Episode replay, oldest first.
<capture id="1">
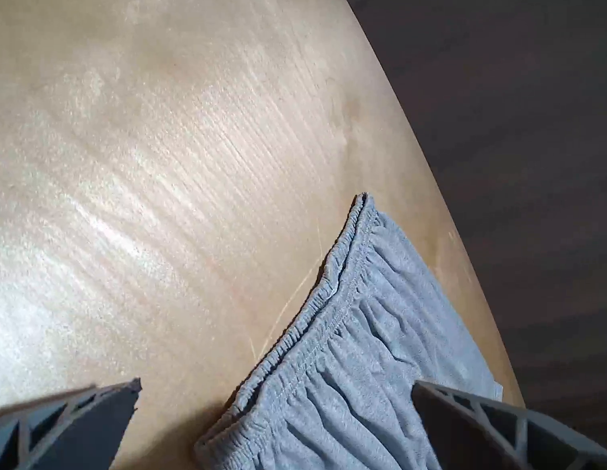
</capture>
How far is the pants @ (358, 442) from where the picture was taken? 22.7 centimetres
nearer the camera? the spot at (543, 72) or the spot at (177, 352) the spot at (177, 352)
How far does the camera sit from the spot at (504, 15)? 86.2 centimetres
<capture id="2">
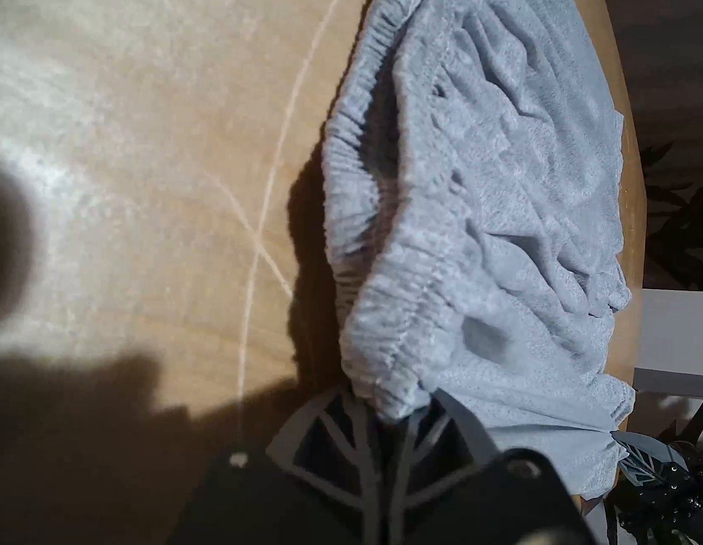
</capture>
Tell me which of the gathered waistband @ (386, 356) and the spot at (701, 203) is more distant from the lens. the spot at (701, 203)
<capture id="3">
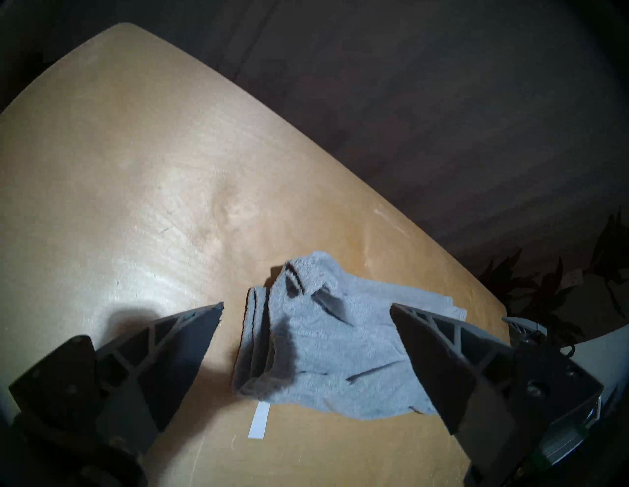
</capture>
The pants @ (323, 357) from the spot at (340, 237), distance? 15.7 centimetres
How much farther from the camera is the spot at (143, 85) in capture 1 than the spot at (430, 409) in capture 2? 8.3 centimetres
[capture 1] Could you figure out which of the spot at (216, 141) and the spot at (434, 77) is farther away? the spot at (434, 77)
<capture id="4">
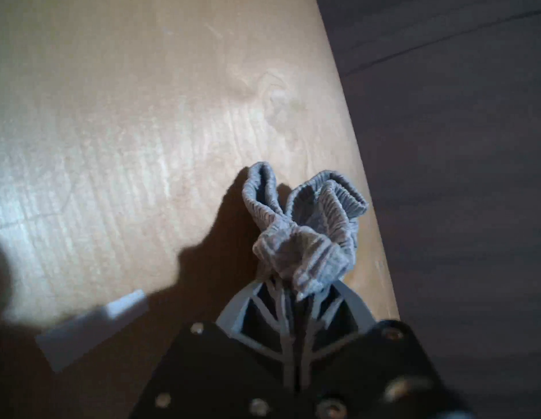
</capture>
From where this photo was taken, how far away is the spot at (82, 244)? 10.7 centimetres
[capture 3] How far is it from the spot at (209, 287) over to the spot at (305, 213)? 15.1 centimetres
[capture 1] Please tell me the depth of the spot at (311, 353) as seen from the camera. 22.5 centimetres
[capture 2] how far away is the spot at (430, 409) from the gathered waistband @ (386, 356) 2.0 centimetres
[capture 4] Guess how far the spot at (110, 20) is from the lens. 12.3 centimetres
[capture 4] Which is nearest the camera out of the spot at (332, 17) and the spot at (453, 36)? the spot at (453, 36)
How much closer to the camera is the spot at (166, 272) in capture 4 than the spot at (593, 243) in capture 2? 17.0 centimetres
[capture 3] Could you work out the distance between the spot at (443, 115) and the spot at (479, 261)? 97.3 centimetres
